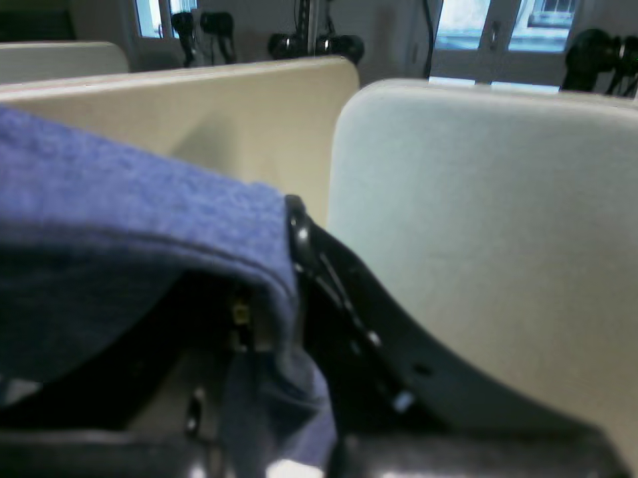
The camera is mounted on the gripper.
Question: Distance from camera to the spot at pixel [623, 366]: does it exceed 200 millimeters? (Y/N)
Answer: Y

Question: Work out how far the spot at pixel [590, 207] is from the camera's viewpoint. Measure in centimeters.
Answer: Somewhere near 31.4 centimeters.

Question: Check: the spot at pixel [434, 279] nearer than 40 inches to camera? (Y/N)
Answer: Y

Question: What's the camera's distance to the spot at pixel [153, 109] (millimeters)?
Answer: Roughly 320 millimeters from the viewpoint.

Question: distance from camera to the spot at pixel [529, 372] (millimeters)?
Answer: I'd estimate 400 millimeters.

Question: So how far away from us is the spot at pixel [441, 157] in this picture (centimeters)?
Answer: Estimated at 35.6 centimeters.

